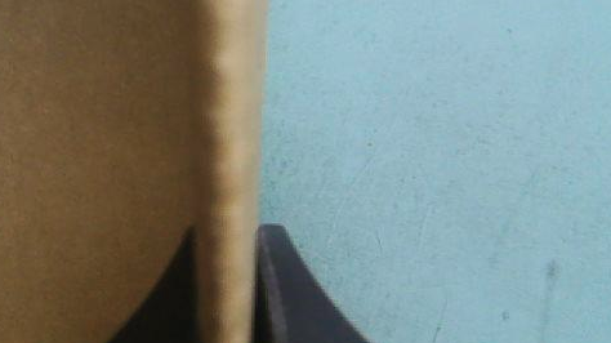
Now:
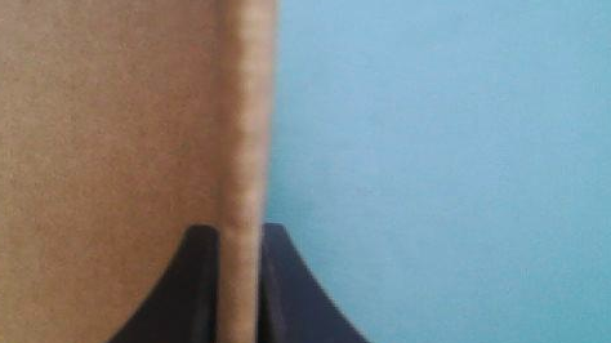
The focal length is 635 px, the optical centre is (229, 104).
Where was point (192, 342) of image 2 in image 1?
on the gripper
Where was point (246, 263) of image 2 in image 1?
moved
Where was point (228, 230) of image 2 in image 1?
moved
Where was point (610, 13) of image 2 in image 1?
out of view
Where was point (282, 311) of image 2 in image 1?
on the gripper
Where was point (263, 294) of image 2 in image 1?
on the gripper
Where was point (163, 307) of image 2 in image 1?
on the gripper
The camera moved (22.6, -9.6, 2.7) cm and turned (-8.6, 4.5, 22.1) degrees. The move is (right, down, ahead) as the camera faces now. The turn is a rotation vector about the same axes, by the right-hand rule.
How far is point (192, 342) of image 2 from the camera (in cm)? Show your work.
Same point in image 1: it moves with the camera, so can't triangulate
Depth ~ 8.0 cm
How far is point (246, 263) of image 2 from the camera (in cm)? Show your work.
Same point in image 1: it moved, so can't triangulate
Depth ~ 7.6 cm
